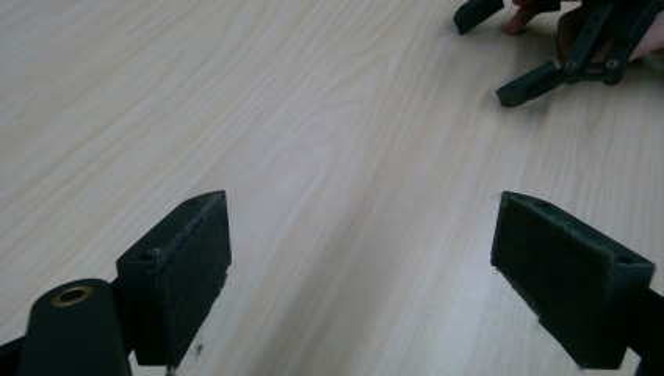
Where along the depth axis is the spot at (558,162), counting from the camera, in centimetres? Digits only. 24.7
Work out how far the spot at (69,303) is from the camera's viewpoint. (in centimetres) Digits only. 5.9
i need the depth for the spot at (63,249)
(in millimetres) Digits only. 185
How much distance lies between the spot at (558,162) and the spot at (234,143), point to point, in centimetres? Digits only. 23.2
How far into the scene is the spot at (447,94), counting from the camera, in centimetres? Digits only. 26.9
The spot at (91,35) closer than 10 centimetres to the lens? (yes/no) No.
